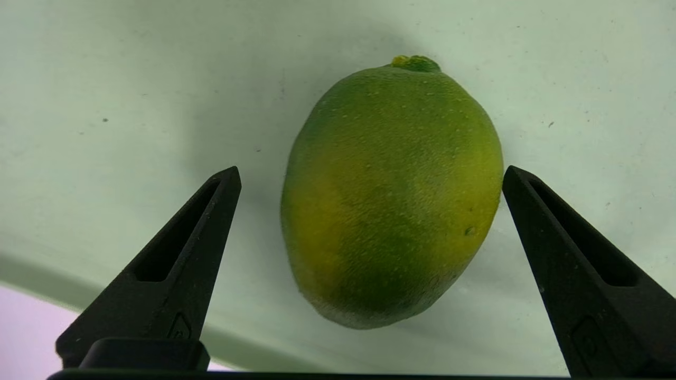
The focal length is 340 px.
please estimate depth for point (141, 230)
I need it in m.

0.157

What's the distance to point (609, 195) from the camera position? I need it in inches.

5.4

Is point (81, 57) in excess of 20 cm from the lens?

No

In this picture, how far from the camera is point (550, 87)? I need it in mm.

130

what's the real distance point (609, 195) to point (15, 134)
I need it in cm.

25.5

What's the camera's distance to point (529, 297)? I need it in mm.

148

